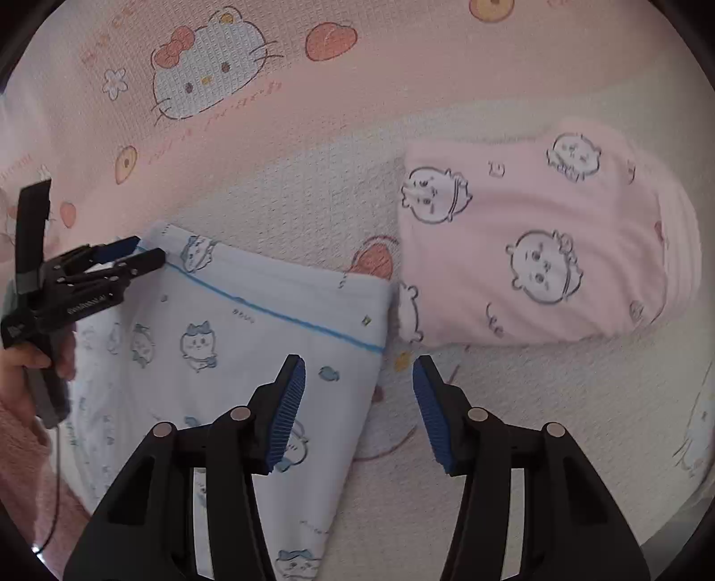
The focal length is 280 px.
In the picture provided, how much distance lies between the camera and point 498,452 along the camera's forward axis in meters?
0.06

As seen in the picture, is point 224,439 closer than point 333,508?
Yes

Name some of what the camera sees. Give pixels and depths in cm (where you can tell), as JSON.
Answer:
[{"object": "trousers", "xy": [250, 340], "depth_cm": 17.3}, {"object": "folded pink garment", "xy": [536, 237]}]

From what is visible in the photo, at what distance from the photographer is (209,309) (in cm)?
18.5

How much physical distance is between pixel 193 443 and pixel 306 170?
7.94 inches

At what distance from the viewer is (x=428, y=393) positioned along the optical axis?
0.294ft

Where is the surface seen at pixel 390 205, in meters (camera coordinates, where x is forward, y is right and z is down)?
(0.183, 0.022, -0.063)

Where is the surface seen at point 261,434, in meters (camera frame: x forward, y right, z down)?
(0.067, -0.027, 0.039)

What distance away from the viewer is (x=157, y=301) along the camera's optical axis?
194mm

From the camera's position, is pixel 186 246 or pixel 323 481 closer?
pixel 323 481

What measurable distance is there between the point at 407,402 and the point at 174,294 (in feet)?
0.65

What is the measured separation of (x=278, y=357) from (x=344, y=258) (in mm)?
76

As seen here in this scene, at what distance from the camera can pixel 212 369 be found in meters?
0.17

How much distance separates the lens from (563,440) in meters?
0.05

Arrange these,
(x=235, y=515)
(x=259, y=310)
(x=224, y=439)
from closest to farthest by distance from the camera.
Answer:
(x=235, y=515)
(x=224, y=439)
(x=259, y=310)

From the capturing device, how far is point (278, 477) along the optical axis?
0.14 m

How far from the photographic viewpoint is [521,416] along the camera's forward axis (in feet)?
0.41

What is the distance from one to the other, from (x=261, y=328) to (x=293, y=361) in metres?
0.08
